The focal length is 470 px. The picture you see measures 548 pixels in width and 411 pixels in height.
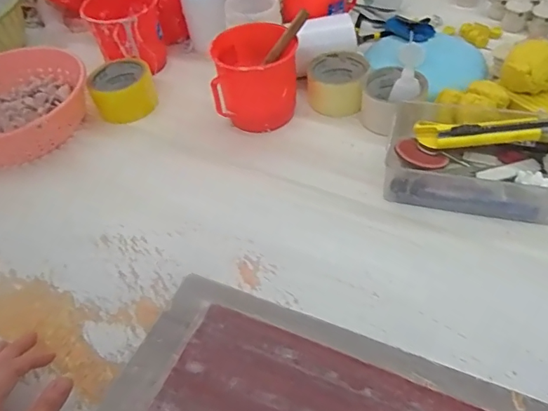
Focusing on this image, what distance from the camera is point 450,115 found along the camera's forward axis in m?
0.620

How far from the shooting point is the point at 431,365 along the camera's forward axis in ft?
1.413

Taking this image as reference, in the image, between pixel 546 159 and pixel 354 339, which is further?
pixel 546 159

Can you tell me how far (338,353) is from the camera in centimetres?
41.3

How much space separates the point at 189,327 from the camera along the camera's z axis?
0.470 m

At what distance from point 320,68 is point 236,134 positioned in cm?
16.8

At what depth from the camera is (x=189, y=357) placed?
421mm

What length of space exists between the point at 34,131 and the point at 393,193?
0.504 meters

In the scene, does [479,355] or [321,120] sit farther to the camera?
[321,120]

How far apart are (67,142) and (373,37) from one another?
52.7 cm

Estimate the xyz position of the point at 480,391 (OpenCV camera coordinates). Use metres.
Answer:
(0.180, 0.162, 0.410)

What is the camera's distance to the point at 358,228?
54.7 centimetres

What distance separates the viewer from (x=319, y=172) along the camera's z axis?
60.8cm

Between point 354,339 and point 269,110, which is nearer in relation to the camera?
point 354,339

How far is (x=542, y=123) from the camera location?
1.819 ft

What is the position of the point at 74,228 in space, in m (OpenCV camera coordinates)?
(-0.246, 0.028, 0.578)

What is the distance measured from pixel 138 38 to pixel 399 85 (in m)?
0.411

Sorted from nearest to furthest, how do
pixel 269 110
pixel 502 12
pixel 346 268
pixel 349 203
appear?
pixel 346 268
pixel 349 203
pixel 269 110
pixel 502 12

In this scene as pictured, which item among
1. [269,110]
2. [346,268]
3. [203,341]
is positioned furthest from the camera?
[269,110]

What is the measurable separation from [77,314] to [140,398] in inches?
5.24

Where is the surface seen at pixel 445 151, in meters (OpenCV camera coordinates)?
(0.217, -0.069, 0.592)

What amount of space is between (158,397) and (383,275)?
0.260m

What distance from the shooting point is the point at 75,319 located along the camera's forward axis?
0.502 m
